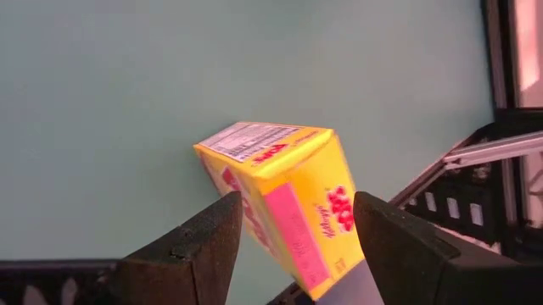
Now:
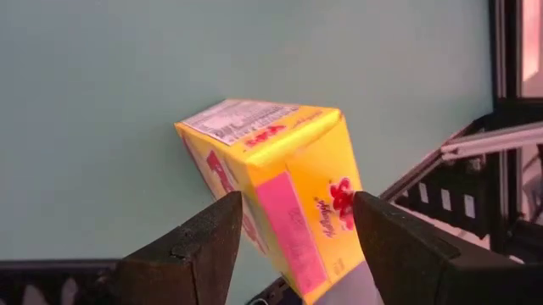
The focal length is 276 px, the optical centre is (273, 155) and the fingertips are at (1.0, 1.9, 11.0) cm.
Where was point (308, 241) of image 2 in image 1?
[310, 242]
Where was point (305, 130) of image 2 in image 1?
[303, 147]
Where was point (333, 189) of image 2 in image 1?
[329, 196]
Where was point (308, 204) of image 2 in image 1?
[308, 209]
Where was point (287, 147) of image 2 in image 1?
[288, 162]
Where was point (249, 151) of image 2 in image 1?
[257, 166]
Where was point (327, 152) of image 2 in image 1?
[323, 164]
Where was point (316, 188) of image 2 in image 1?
[314, 195]
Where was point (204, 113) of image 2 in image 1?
[220, 135]
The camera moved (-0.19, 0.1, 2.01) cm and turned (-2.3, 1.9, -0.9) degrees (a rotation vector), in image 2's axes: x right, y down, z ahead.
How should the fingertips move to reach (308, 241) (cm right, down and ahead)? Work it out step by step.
Match in image 1: (310, 242)
Lens distortion: small
Corrected for the turn = (310, 242) rotated by (2.3, -1.9, 0.9) degrees = (299, 230)
Shift in y = 230 - 241 = -11 px
Pixels from centre = 230 - 155 = 75 px
Depth = (focal length * move down - pixels from centre * move ahead) / shift = (276 * 0.1 - 75 * 2.01) / (-11) = (27.6 - 150.75) / (-11) = -123.15 / (-11) = 11.2 cm
Right of the camera = (x - centre x) * depth / focal length = (308 - 273) * 11.2 / 276 = 1.4 cm
Down from the camera = (y - centre y) * depth / focal length = (241 - 155) * 11.2 / 276 = 3.5 cm
From the fingertips = (right, down, depth) - fingertips = (1.4, 3.5, 11.2) - (1.0, 1.9, 11.0) = (0.4, 1.6, 0.2) cm
Would the fingertips close on that exact spot? maybe
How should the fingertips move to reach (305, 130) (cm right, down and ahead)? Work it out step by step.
Match in image 1: (303, 147)
Lens distortion: small
Corrected for the turn = (303, 147) rotated by (2.3, -1.9, 0.9) degrees = (294, 136)
Shift in x = 294 - 305 = -11 px
Pixels from centre = 294 - 273 = 21 px
Depth = (focal length * move right - pixels from centre * move ahead) / shift = (276 * (-0.19) - 21 * 2.01) / (-11) = (-52.44 - 42.21) / (-11) = -94.65 / (-11) = 8.6 cm
Right of the camera = (x - centre x) * depth / focal length = (305 - 273) * 8.6 / 276 = 1.0 cm
Down from the camera = (y - centre y) * depth / focal length = (130 - 155) * 8.6 / 276 = -0.8 cm
From the fingertips = (right, down, depth) - fingertips = (1.0, -0.8, 8.6) - (1.0, 1.9, 11.0) = (0.0, -2.7, -2.4) cm
Would the fingertips close on that exact spot? no
